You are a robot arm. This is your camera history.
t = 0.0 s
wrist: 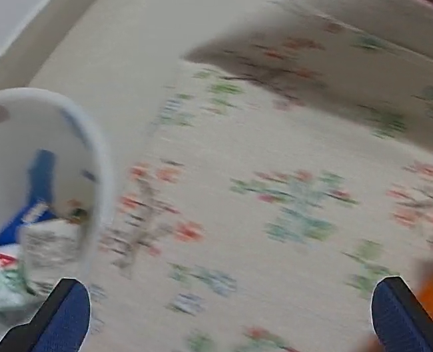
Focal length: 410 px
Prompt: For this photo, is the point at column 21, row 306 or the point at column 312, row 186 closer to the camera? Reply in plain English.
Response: Between the point at column 21, row 306 and the point at column 312, row 186, the lens is nearest to the point at column 312, row 186.

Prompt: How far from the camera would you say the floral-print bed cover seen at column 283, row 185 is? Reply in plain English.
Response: The floral-print bed cover seen at column 283, row 185 appears at a camera distance of 7.9 inches.

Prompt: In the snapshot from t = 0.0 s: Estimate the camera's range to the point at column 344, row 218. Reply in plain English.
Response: Relative to the camera, the point at column 344, row 218 sits at a depth of 7.5 inches.

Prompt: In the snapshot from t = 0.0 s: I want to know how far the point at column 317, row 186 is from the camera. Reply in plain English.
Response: The range from the camera to the point at column 317, row 186 is 7.9 inches.

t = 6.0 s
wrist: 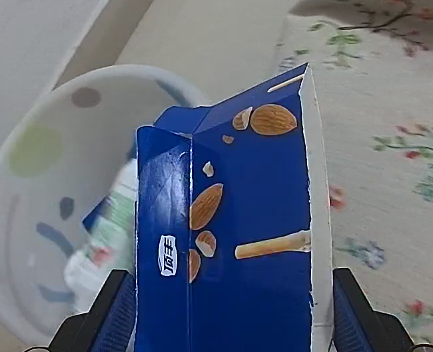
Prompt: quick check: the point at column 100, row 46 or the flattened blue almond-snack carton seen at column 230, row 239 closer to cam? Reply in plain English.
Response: Comparing the point at column 100, row 46 with the flattened blue almond-snack carton seen at column 230, row 239, the nearer to the camera is the flattened blue almond-snack carton seen at column 230, row 239.

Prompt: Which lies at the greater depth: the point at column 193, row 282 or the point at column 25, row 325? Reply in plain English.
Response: Of the point at column 193, row 282 and the point at column 25, row 325, the one farther from the camera is the point at column 25, row 325.

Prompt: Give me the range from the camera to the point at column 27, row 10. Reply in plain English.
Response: The estimated depth of the point at column 27, row 10 from the camera is 21.9 inches.

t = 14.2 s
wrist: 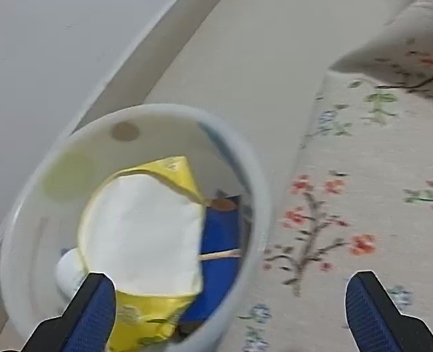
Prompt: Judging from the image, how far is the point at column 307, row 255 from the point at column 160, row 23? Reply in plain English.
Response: From the point at column 307, row 255 to the point at column 160, row 23 it is 26.9 inches.

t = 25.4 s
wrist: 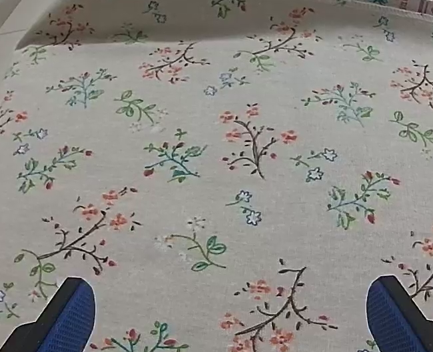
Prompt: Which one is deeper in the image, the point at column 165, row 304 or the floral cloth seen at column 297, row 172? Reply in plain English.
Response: Ranking the floral cloth seen at column 297, row 172 and the point at column 165, row 304 by depth, the farther comes out as the floral cloth seen at column 297, row 172.

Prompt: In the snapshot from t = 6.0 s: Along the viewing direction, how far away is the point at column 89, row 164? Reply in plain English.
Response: Along the camera's viewing axis, the point at column 89, row 164 is 13.1 inches out.

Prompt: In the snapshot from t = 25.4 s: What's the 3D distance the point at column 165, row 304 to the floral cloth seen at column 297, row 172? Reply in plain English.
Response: Going straight from the point at column 165, row 304 to the floral cloth seen at column 297, row 172 covers 4.4 inches.

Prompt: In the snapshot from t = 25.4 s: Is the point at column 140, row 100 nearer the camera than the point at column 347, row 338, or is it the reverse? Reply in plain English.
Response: In the depth comparison of the point at column 140, row 100 and the point at column 347, row 338, the closer one is the point at column 347, row 338.

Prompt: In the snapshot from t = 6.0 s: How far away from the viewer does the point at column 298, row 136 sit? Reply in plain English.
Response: The camera sees the point at column 298, row 136 at a depth of 4.7 inches.

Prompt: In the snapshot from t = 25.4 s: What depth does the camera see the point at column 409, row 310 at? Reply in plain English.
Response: The camera sees the point at column 409, row 310 at a depth of 3.5 inches.

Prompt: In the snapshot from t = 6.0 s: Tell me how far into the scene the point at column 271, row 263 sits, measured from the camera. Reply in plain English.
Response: The point at column 271, row 263 has a depth from the camera of 4.4 inches.

